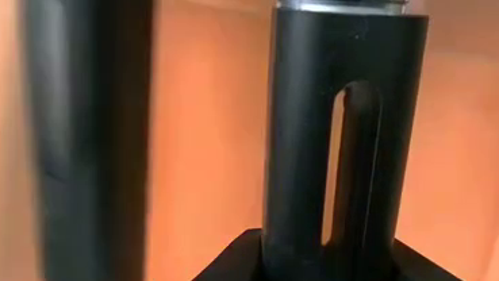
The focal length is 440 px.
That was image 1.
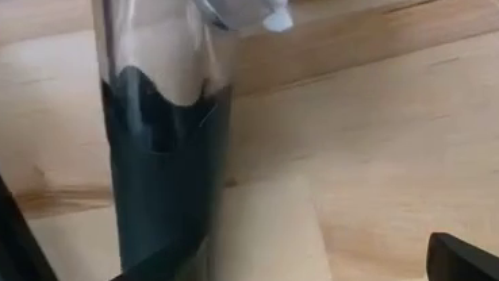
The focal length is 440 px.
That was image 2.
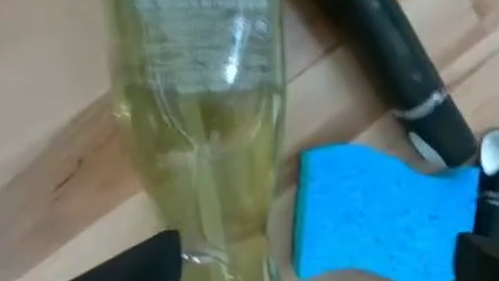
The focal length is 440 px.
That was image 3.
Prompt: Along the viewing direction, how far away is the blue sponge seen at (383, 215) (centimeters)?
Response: 22.1

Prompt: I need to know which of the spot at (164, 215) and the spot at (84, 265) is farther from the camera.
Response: spot at (84, 265)

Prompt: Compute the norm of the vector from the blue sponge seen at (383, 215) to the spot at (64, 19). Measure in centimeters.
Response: 17.4

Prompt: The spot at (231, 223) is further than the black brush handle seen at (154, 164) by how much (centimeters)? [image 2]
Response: 3.9

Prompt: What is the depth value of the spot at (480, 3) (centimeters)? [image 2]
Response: 10.9

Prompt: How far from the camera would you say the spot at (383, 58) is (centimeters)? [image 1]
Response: 6.8

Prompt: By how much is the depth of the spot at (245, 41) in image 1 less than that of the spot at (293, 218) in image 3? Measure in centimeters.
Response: 4.6

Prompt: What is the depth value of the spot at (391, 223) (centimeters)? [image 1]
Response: 7.6

